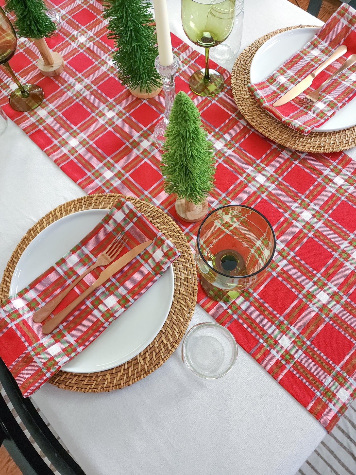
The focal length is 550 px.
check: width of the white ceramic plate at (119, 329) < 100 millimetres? Nope
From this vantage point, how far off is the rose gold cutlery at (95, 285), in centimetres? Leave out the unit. 85.0
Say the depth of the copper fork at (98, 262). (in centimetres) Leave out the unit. 86.8
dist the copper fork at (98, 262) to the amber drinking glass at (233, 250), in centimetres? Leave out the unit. 21.5
